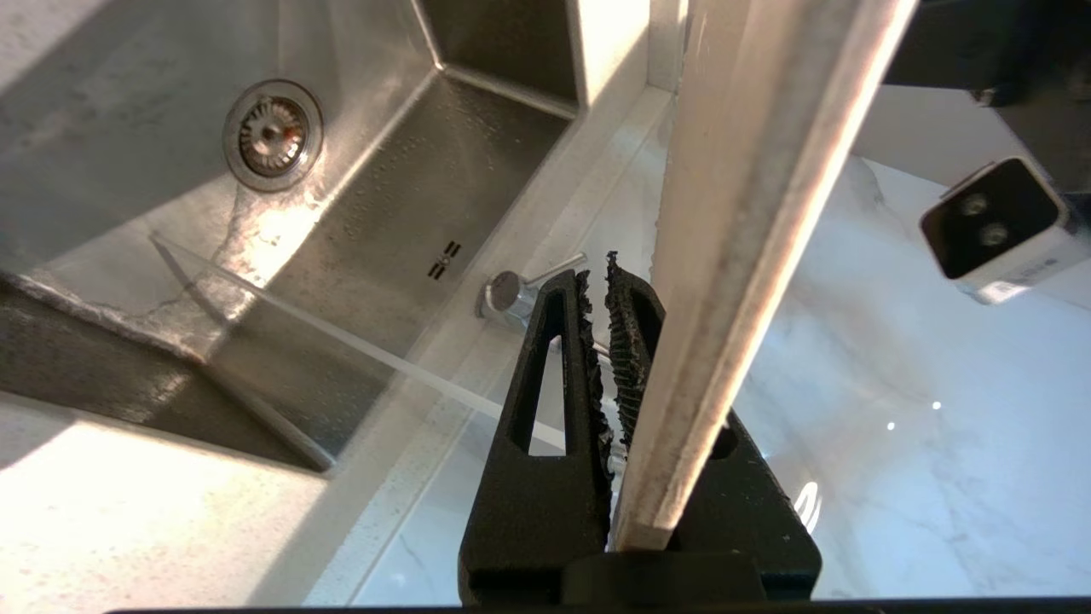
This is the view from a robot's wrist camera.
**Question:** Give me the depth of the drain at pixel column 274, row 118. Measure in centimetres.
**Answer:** 55.6 centimetres from the camera.

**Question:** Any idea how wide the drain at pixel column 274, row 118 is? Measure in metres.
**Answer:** Somewhere near 0.106 metres.

